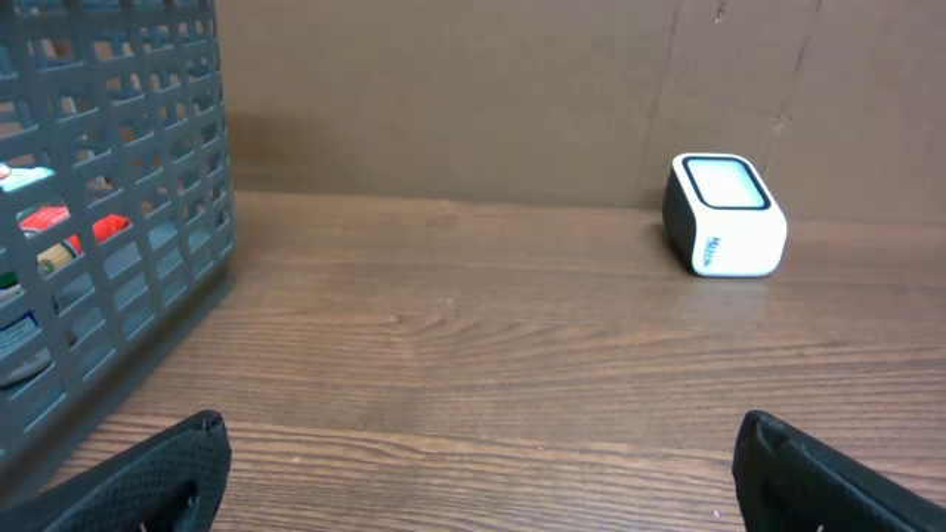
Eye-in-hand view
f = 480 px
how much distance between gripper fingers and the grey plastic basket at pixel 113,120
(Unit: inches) Close to 11.1 inches.
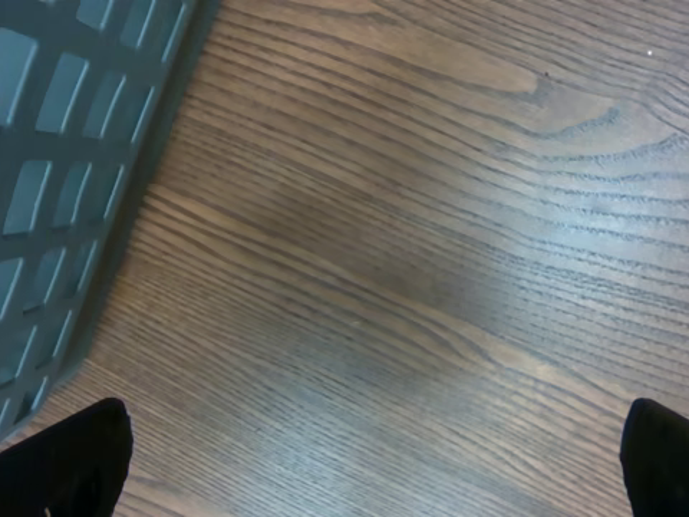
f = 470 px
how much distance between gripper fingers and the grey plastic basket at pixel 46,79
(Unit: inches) Close to 5.5 inches.
